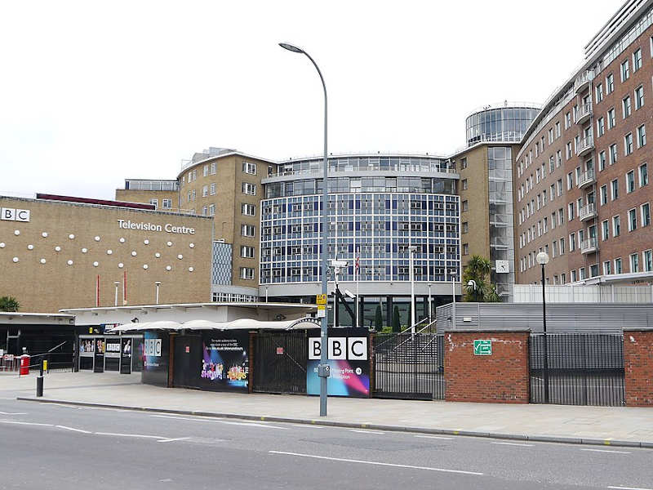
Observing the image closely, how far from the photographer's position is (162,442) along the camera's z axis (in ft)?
47.2

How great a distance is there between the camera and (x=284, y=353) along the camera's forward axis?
2638cm

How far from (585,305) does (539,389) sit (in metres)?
16.3

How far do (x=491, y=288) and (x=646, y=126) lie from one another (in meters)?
19.2

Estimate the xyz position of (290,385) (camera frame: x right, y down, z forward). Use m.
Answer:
(-1.28, 4.99, 26.11)

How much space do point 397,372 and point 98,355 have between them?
2601cm

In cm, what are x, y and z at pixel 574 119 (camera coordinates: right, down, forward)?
(2106, -1066, 6061)

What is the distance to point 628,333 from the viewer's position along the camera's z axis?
19956 mm

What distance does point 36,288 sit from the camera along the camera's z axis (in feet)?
207

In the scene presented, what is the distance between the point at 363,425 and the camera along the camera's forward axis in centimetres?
1726

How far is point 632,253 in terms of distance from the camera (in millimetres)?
49406

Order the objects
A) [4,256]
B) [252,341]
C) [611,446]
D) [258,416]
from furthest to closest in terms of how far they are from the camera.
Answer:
1. [4,256]
2. [252,341]
3. [258,416]
4. [611,446]

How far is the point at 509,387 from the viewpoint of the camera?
69.7 ft

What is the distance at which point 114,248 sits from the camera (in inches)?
2639

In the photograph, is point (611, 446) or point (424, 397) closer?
point (611, 446)

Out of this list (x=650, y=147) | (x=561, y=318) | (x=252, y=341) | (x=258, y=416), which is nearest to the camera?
(x=258, y=416)

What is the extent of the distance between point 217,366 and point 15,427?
11.5 m

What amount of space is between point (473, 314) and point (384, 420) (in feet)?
67.0

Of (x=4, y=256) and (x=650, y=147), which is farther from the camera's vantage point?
(x=4, y=256)

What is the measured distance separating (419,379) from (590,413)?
611 centimetres

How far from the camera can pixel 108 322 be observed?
43.8 metres

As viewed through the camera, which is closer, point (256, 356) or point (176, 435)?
point (176, 435)

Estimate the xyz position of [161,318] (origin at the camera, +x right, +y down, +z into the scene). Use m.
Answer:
(-8.72, 3.92, 39.32)
